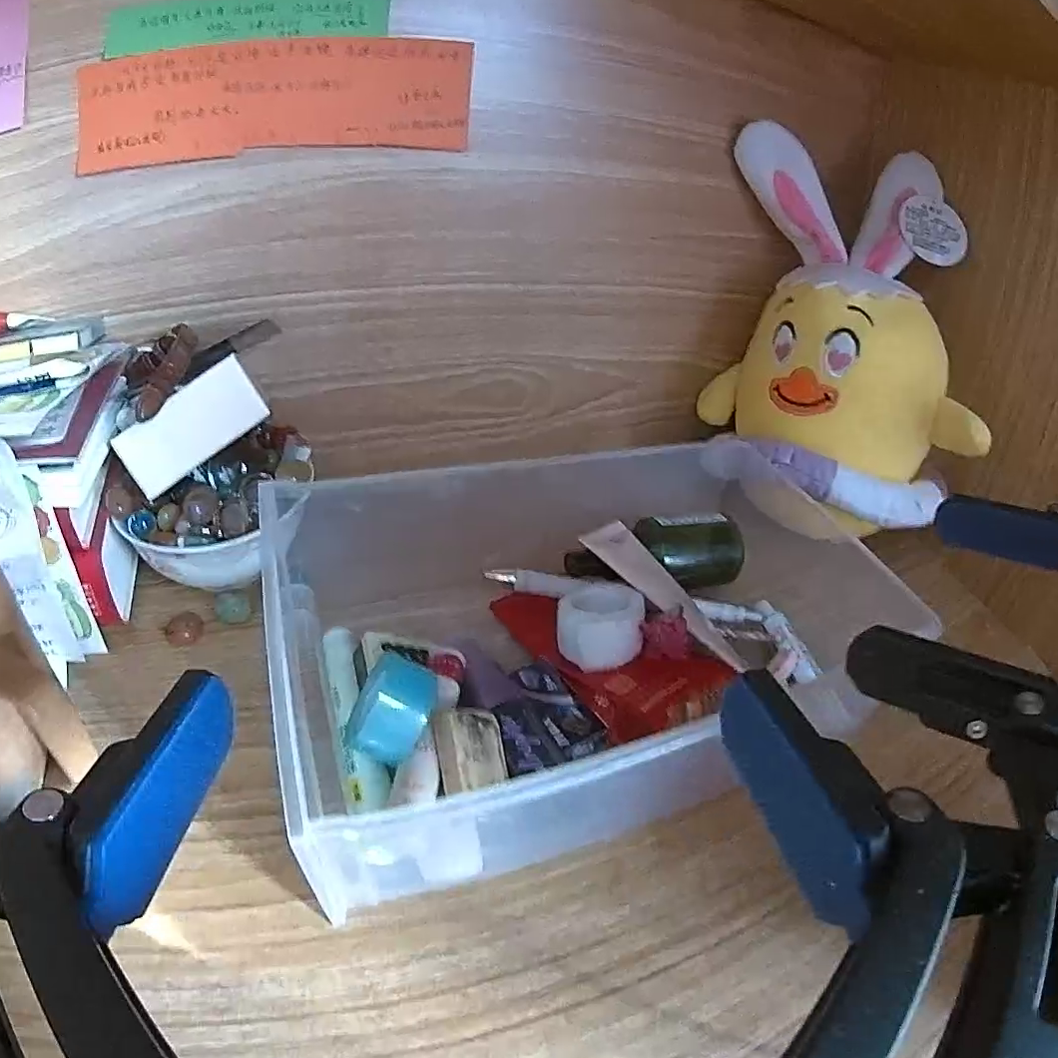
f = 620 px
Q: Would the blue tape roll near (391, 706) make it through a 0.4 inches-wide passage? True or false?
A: False
